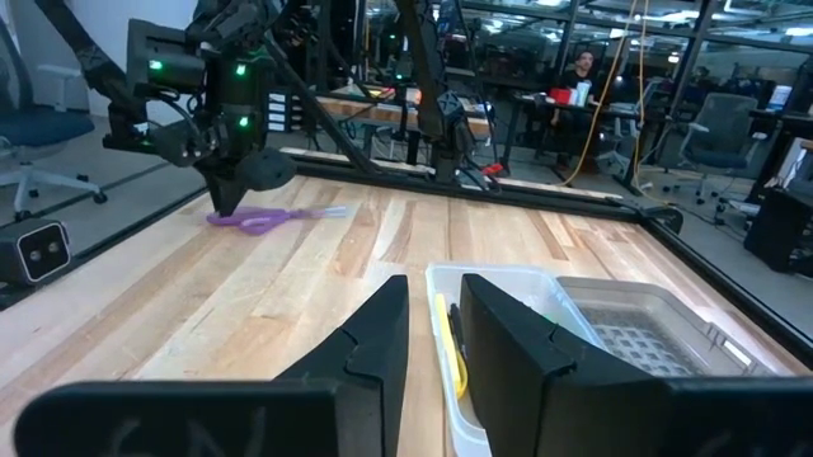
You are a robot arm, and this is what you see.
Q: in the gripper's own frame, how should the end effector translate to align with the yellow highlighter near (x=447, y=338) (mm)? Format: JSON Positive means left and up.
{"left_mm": -26, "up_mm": -157}

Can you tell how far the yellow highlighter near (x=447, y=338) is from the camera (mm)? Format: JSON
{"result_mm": 354}

